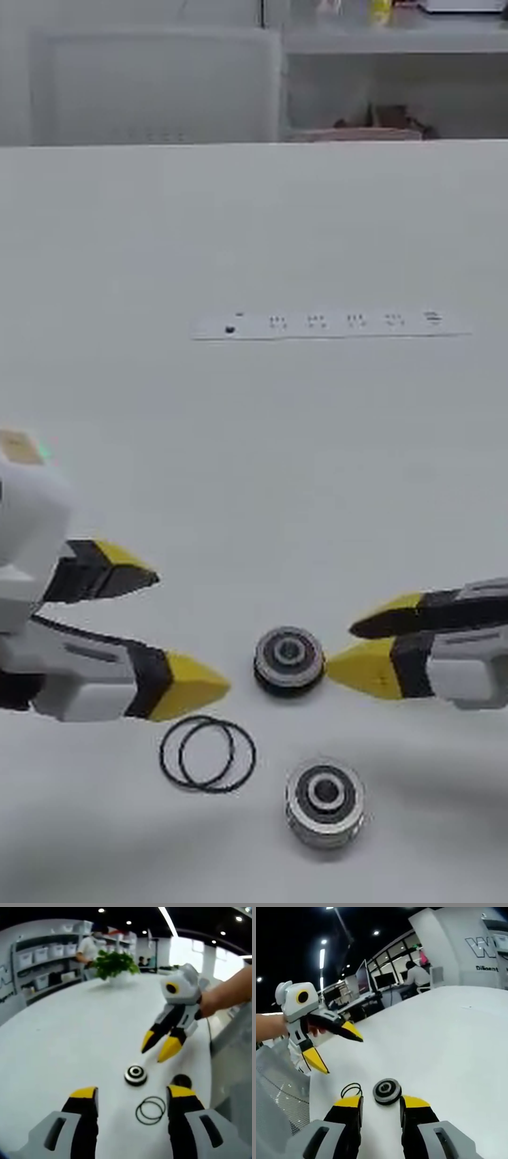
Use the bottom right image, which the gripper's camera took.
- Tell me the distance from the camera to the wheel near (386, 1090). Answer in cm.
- About 14.3 centimeters from the camera.
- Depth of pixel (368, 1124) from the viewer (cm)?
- Maybe 11.7 centimeters.
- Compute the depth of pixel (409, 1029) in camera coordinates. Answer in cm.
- It's 33.5 centimeters away.
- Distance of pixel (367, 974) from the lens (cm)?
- It's about 63.2 centimeters away.
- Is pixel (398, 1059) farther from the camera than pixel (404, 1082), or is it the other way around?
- Pixel (398, 1059) is the more distant one.
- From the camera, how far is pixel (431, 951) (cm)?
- That's 158.3 centimeters.
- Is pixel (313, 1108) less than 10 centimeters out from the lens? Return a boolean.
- false
